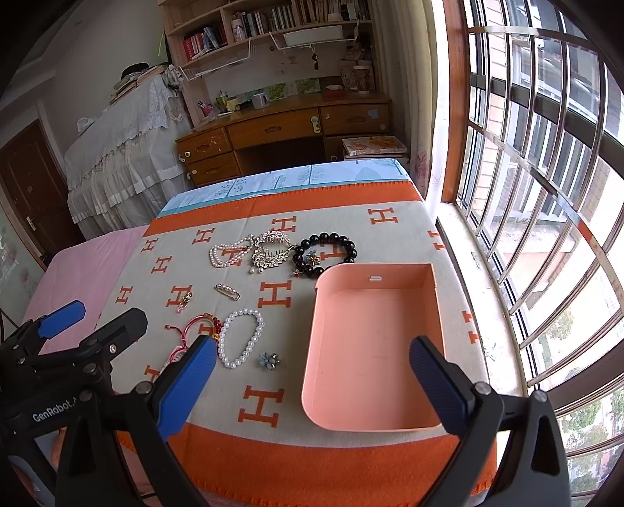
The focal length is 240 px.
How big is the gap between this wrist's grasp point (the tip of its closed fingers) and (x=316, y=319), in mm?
111

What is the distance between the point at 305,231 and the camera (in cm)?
39.6

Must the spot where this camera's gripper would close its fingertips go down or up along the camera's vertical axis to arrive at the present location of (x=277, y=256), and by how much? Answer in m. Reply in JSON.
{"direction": "up", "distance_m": 0.055}

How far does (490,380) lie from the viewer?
452 mm

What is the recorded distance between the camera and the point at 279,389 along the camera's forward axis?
0.234 m

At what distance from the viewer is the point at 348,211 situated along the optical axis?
1.357 ft

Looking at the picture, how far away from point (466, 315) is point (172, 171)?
5.171ft

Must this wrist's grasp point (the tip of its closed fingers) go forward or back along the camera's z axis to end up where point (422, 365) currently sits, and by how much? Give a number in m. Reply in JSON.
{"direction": "back", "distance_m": 0.039}

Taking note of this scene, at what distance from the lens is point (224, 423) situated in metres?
0.212

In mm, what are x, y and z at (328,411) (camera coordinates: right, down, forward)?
(16, 142, 207)

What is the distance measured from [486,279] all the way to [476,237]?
189 mm

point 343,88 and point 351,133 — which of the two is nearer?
point 351,133

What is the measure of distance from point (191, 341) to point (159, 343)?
65 millimetres

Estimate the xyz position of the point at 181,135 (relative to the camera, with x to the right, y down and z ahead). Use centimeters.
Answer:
(-85.1, -86.3, 119.1)

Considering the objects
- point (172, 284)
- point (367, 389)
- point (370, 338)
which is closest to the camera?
point (367, 389)

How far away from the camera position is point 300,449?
186 mm

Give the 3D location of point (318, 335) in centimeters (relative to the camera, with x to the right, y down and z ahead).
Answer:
(0.6, 7.1, 24.5)

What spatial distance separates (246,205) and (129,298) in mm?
321

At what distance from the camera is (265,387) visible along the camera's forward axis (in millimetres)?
237

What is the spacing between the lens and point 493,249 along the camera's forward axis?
25.58 inches

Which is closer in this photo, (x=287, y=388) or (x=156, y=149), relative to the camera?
(x=287, y=388)

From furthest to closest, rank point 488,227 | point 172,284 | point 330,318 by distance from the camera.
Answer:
1. point 488,227
2. point 172,284
3. point 330,318

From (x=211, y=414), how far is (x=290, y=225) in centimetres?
32.3

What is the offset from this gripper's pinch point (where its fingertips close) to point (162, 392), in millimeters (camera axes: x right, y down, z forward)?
(-53, 6, -67)

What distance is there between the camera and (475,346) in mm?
217

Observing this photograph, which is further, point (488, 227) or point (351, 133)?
point (351, 133)

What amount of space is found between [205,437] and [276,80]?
1787 millimetres
